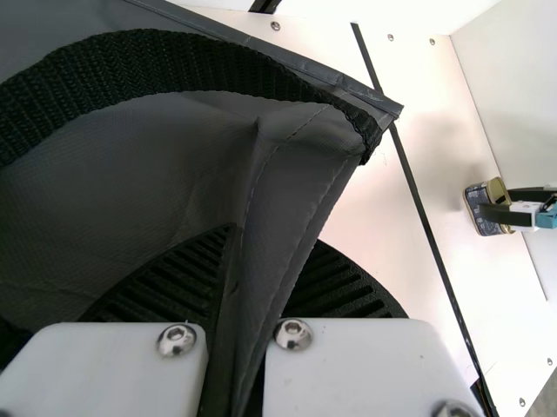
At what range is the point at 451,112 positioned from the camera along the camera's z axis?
65.0cm

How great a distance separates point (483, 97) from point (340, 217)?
1.608 ft

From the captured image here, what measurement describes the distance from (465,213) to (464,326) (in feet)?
0.631

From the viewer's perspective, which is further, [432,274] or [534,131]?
[534,131]

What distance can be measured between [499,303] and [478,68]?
469 millimetres

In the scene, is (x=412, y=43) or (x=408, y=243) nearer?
(x=408, y=243)

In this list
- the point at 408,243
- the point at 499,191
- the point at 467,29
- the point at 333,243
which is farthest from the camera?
the point at 467,29

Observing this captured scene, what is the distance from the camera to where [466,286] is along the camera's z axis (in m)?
0.547

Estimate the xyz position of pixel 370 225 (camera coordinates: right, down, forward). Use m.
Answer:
(0.125, 0.031, 0.464)

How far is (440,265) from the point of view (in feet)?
1.720

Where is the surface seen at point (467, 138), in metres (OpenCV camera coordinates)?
(0.369, -0.126, 0.657)

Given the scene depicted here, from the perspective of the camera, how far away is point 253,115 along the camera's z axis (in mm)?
300

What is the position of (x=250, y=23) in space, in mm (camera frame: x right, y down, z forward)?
(-37, -234, 437)

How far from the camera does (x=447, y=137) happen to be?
0.621 metres

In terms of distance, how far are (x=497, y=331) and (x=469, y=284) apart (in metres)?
0.098

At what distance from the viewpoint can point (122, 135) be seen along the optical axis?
23.9 centimetres

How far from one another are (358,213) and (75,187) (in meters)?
0.338

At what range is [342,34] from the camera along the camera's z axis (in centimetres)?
52.9

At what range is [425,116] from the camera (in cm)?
59.7

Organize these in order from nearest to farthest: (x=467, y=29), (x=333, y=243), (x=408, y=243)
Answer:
(x=333, y=243) < (x=408, y=243) < (x=467, y=29)

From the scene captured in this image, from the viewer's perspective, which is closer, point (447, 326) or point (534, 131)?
point (447, 326)

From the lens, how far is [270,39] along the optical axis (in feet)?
1.467

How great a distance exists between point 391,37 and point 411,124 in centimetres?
16.7
